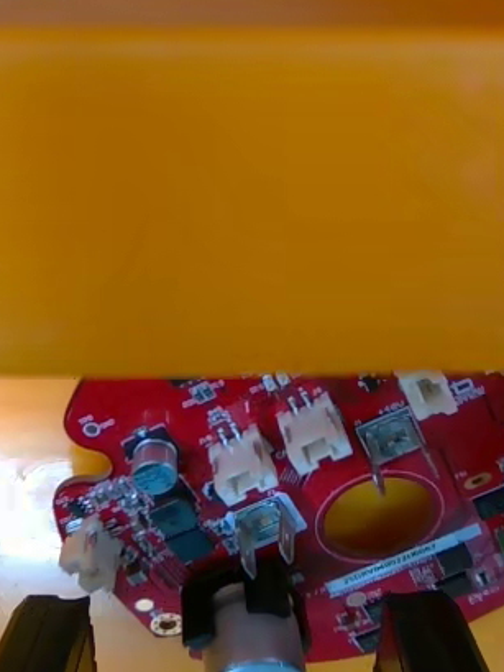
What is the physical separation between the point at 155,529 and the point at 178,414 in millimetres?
23

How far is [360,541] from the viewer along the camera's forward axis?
0.11 meters

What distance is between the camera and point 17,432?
10.7 cm

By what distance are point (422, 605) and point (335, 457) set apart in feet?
0.10

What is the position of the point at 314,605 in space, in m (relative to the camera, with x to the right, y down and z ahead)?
(0.011, 0.048, 0.118)

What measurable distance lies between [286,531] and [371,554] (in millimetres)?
19

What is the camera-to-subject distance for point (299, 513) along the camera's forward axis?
10.4cm

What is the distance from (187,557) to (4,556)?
0.127ft

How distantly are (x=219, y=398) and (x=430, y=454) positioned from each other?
3.5 centimetres

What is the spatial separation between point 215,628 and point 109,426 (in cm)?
3.9

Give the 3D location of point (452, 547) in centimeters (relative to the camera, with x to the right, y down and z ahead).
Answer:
(3.5, 3.7, 11.3)

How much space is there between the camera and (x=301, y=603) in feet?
0.37

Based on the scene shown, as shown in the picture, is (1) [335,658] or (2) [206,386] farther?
(1) [335,658]

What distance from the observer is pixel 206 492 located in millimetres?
98

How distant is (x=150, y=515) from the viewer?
0.315 feet

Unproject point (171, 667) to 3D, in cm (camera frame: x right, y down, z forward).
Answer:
(-1.6, 6.7, 13.3)

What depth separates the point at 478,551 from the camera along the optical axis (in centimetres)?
11.4

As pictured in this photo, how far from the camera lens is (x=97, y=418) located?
0.09 metres

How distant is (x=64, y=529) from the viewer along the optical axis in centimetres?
10.1

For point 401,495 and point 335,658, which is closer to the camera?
point 401,495
